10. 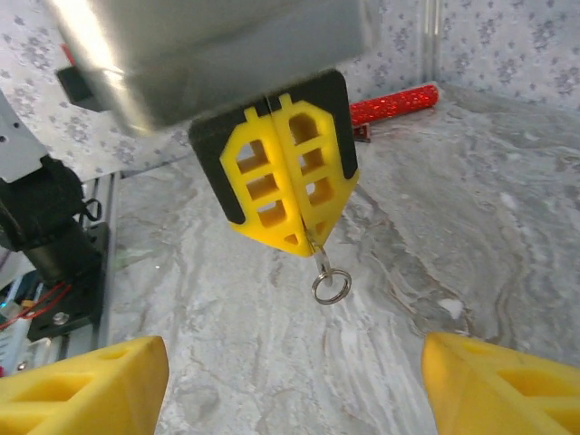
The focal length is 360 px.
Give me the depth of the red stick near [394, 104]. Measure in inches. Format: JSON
{"value_in": 25.2}
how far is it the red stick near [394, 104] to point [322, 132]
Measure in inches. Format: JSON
{"value_in": 22.8}
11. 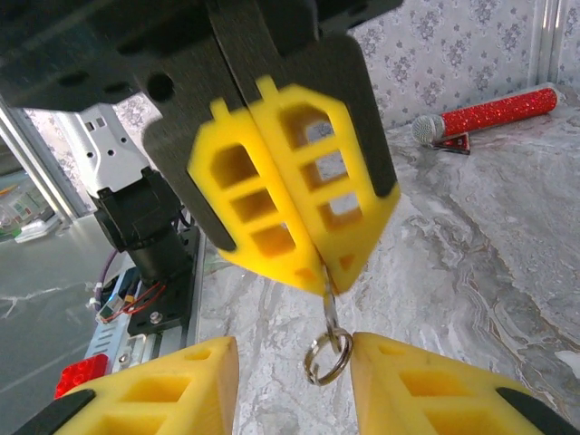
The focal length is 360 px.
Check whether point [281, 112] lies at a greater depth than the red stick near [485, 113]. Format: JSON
{"value": false}
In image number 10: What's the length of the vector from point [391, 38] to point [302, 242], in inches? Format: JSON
{"value_in": 31.2}
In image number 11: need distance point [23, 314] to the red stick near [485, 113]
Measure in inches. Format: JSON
{"value_in": 29.7}
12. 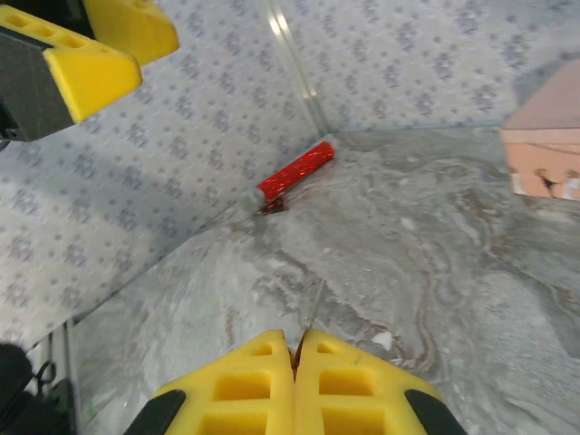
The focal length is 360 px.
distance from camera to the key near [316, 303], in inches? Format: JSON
{"value_in": 16.4}
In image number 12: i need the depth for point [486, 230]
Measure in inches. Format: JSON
{"value_in": 15.4}
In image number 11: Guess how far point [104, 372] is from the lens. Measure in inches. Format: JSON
{"value_in": 13.7}
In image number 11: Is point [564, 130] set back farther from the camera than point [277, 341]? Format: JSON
{"value": true}
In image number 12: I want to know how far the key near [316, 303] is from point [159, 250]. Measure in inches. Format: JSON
{"value_in": 19.0}
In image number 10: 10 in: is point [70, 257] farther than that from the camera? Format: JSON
{"value": true}
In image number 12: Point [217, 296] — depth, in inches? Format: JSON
{"value_in": 20.6}
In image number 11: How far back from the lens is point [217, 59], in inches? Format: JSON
{"value_in": 2.9}
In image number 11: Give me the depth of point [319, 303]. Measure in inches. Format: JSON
{"value_in": 14.2}
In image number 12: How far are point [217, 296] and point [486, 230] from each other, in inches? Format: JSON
{"value_in": 14.5}
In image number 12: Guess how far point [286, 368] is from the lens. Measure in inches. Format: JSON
{"value_in": 2.8}
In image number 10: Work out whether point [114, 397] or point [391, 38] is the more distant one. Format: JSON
{"value": "point [391, 38]"}
